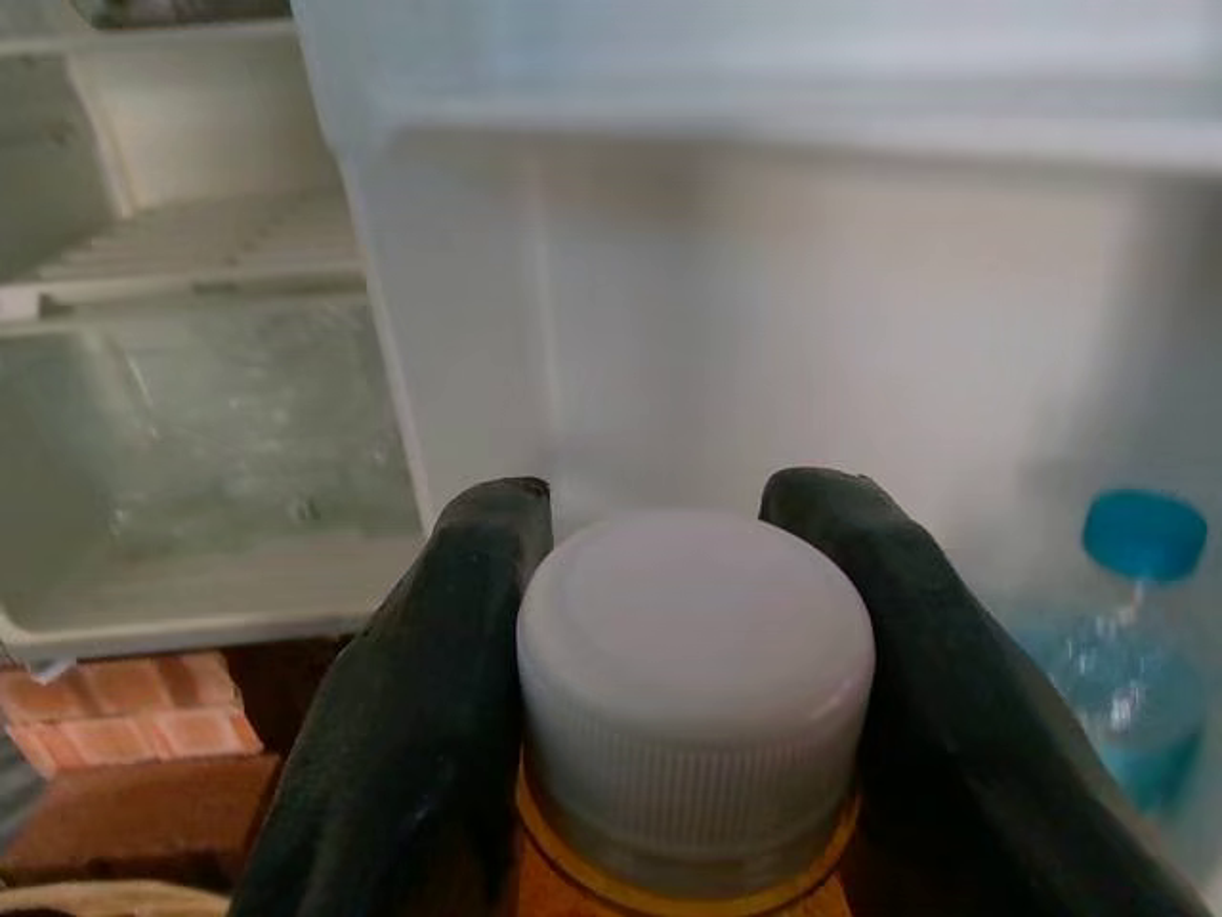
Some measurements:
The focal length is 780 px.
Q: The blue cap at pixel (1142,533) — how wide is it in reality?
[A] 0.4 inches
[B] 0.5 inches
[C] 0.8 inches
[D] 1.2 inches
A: [D]
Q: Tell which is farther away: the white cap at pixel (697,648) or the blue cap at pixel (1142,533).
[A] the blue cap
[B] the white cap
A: [A]
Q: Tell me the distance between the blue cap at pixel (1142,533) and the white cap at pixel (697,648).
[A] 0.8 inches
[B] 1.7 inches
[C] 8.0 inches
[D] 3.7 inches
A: [C]
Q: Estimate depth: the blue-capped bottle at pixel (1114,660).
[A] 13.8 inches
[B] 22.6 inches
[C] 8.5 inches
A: [C]
